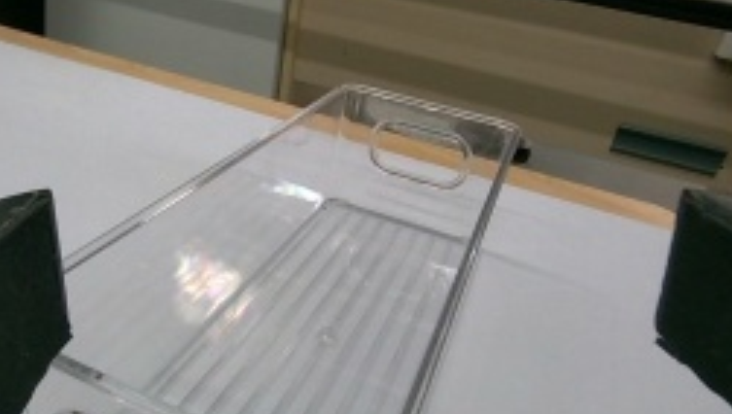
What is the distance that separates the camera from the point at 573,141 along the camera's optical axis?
1473mm

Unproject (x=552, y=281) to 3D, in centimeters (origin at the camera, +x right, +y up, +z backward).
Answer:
(9.7, -3.9, -34.9)

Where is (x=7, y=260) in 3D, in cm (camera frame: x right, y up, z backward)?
(-4.5, -0.7, -7.6)

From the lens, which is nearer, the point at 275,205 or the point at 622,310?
the point at 275,205

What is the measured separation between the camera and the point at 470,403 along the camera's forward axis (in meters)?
0.25

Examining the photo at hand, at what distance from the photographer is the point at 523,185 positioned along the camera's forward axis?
504 mm

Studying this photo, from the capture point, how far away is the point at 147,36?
5.455 feet

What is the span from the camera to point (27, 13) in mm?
1539

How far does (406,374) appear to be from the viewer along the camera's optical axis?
0.26m

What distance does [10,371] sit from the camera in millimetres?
78

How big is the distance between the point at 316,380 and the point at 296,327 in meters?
0.03

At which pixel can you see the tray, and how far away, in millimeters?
(301, 304), 284 millimeters

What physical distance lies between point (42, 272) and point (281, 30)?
1546 millimetres

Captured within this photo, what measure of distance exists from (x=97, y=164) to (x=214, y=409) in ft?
0.69

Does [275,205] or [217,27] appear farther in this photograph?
[217,27]

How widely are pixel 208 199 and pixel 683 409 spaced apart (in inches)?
8.25

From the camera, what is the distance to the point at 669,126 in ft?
4.59

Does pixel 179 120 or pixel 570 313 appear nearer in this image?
pixel 570 313
